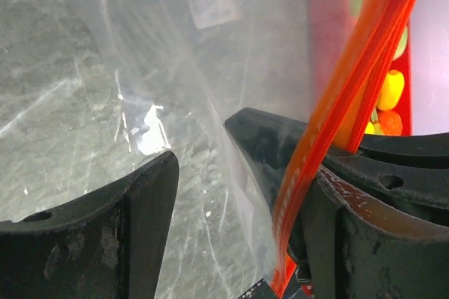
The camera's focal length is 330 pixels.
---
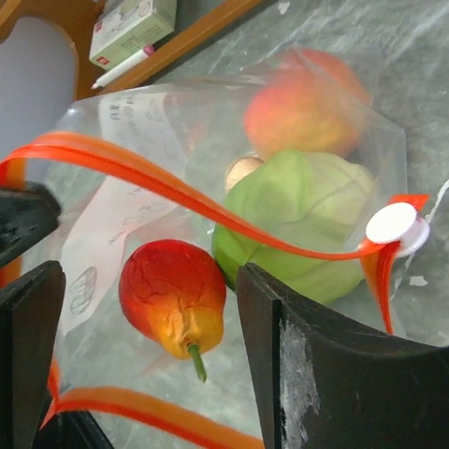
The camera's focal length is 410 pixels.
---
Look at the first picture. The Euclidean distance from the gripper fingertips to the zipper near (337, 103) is 5.9 centimeters.
